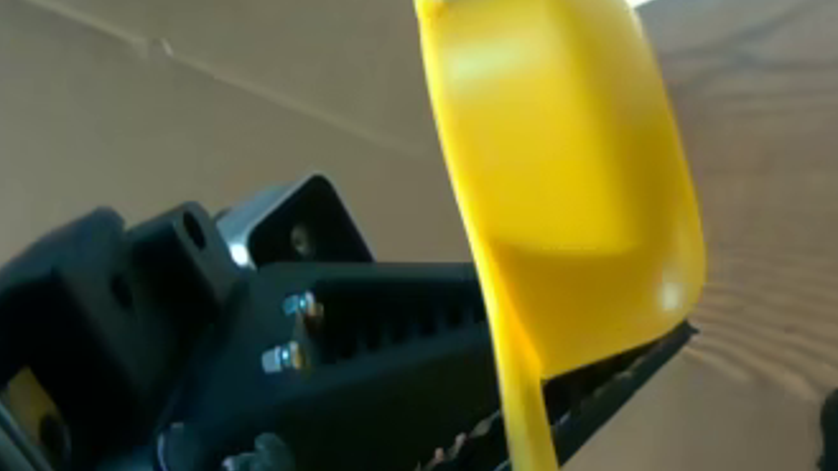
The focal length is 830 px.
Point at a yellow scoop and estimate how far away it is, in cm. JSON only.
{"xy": [571, 182], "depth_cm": 10.6}
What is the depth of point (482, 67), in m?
0.11
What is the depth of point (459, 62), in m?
0.11
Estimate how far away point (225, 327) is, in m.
0.15
